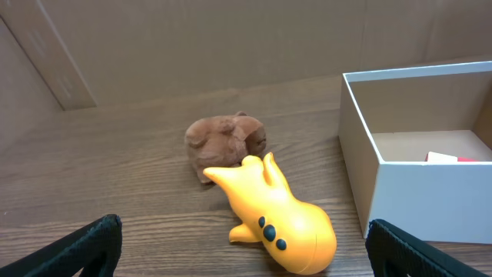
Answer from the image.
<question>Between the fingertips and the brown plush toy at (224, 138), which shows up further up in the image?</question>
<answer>the brown plush toy at (224, 138)</answer>
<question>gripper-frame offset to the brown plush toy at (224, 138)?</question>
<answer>left by 2.8 cm; down by 7.0 cm; forward by 22.3 cm</answer>
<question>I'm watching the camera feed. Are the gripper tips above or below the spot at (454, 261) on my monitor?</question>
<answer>above</answer>
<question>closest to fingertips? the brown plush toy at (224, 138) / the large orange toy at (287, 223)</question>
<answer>large orange toy</answer>
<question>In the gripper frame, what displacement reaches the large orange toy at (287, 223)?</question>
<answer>right by 3.4 cm; down by 7.9 cm; forward by 8.3 cm</answer>
